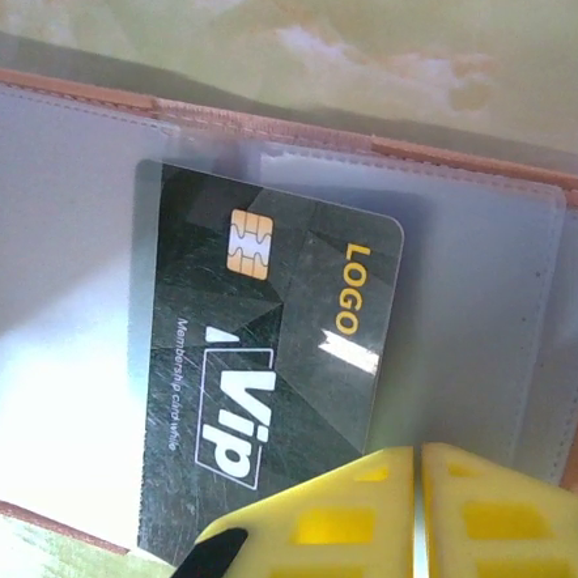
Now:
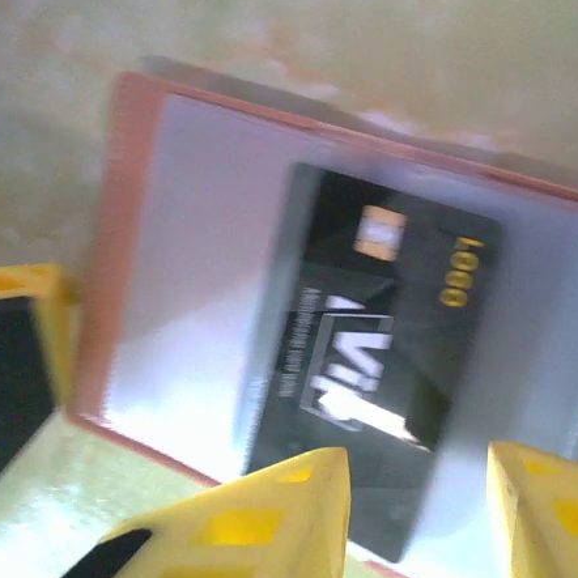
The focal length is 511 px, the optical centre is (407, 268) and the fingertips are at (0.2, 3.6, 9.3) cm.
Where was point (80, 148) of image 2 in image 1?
out of view
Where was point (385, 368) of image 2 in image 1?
[274, 413]
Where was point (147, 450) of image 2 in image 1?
[23, 512]
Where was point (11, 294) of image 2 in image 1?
out of view
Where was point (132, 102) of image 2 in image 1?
out of view
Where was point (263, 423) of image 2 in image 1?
[154, 481]
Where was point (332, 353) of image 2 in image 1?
[220, 397]
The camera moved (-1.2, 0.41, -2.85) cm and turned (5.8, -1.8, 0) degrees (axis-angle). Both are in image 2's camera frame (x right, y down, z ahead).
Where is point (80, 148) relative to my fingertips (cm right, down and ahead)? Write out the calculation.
In image 1: out of view, so can't triangulate
Depth by eye ~ 15.4 cm
Right of the camera ~ -10.0 cm
Down from the camera ~ -3.7 cm
Offset = (right, down, depth) - fingertips = (-10.0, -3.7, 15.4) - (0.2, 3.6, 9.3) = (-10.2, -7.3, 6.1) cm
Is that point where the fingertips would close? no
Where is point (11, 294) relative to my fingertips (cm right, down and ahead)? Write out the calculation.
In image 1: out of view, so can't triangulate
Depth by eye ~ 12.5 cm
Right of the camera ~ -9.9 cm
Down from the camera ~ 0.6 cm
Offset = (right, down, depth) - fingertips = (-9.9, 0.6, 12.5) - (0.2, 3.6, 9.3) = (-10.1, -3.0, 3.2) cm
Is that point where the fingertips would close? no
